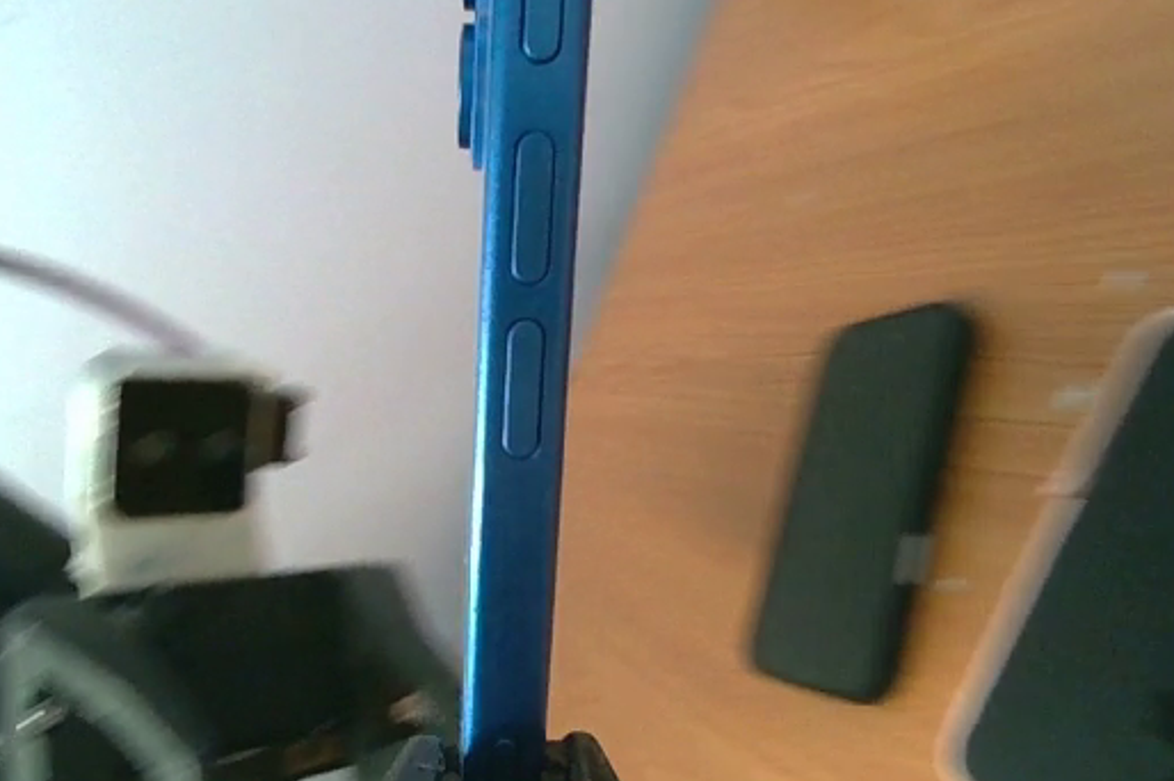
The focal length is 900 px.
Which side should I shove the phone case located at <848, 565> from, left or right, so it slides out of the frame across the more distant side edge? right
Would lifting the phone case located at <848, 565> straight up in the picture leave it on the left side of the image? no
